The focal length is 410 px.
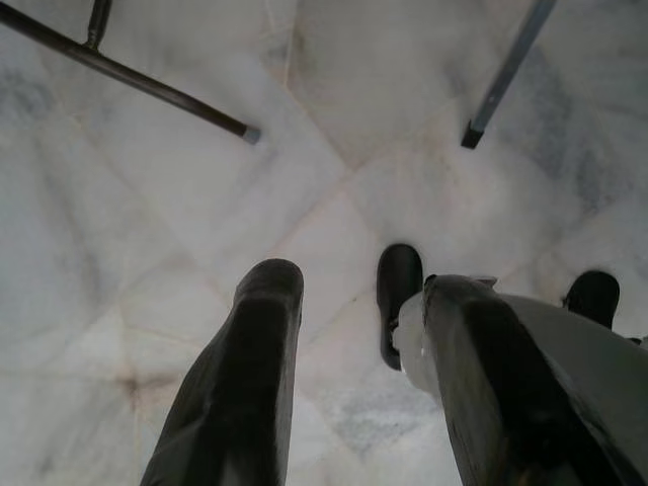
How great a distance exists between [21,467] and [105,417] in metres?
0.183

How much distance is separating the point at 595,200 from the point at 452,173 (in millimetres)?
224

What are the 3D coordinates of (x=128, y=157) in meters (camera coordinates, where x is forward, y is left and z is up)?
(0.666, 0.321, 0.144)

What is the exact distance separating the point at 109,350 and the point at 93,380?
0.061 metres

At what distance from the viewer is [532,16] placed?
1.494 feet

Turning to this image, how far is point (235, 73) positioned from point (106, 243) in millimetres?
348

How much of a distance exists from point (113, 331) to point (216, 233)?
0.246m

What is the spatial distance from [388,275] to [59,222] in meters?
0.549

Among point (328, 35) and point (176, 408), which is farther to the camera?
point (328, 35)

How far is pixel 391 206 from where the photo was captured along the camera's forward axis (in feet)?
2.107

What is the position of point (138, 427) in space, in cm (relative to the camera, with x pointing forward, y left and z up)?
(70.7, 32.3, -31.2)

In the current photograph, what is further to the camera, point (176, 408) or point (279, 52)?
point (279, 52)

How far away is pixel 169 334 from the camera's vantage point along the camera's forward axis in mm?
688

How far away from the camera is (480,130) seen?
0.600m

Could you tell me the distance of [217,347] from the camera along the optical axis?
6.6 centimetres

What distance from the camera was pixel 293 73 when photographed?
2.087ft

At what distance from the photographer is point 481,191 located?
0.633m

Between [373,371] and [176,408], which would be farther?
[373,371]

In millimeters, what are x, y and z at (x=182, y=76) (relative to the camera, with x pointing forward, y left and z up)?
(646, 226, 267)

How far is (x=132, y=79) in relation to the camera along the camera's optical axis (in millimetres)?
529

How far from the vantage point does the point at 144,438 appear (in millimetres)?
708
